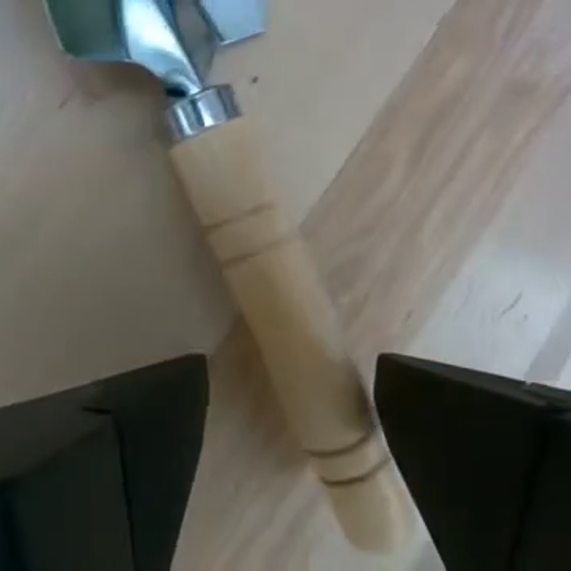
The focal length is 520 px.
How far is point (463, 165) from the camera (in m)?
0.138
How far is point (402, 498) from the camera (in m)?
0.120
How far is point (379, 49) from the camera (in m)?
0.121
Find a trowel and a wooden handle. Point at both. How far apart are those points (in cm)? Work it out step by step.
Trowel: pixel (164, 34), depth ≈ 9.2 cm
Wooden handle: pixel (268, 268), depth ≈ 10.2 cm
Offset in the image plane ≈ 4.6 cm
Depth offset = 10.2 − 9.2 = 1.0 cm
Straight-line distance = √(offset in the image plane² + depth offset²) = √(4.6² + 1.0²) = 4.7 cm
